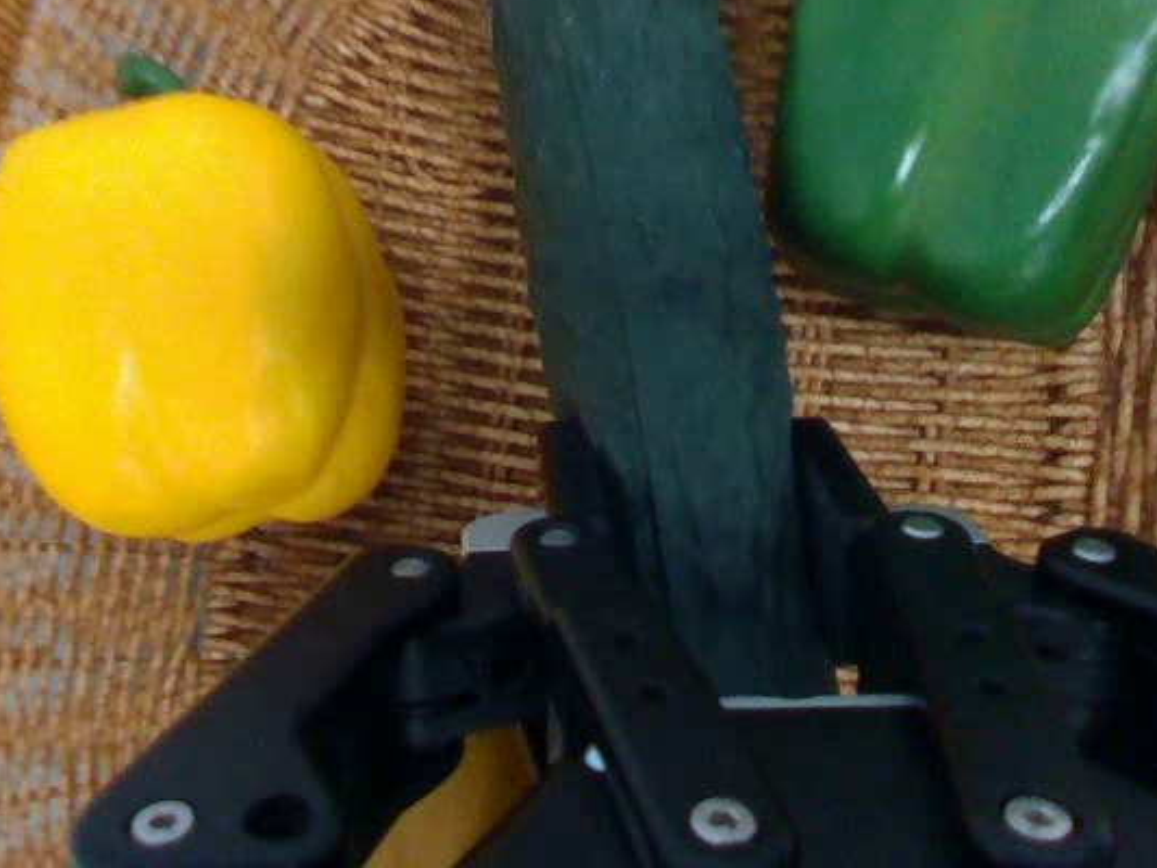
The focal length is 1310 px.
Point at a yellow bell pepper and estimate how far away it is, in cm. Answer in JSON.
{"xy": [183, 315], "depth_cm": 21.9}
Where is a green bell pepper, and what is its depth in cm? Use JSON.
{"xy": [986, 68], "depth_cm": 19.3}
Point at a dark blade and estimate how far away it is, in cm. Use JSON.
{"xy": [639, 239], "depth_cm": 17.6}
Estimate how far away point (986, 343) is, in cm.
24.6
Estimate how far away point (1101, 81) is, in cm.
18.8
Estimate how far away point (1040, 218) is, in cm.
19.3
